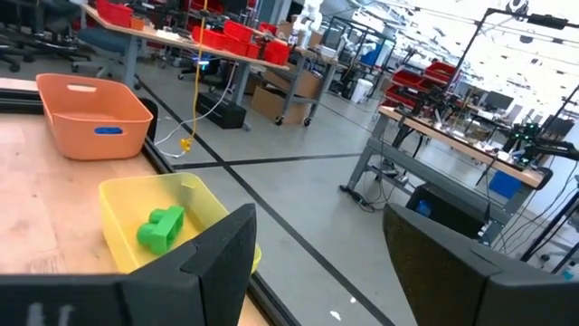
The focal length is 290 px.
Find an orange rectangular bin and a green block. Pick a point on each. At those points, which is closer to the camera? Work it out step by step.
Orange rectangular bin: at (87, 100), depth: about 57.6 cm
Green block: at (157, 232), depth: about 34.7 cm
Compare the depths: 34.7 < 57.6
Closer: green block
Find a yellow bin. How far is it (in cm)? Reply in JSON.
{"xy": [133, 196], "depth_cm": 37.4}
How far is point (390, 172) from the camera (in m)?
2.767
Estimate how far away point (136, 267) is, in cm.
26.5
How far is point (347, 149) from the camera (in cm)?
374.1
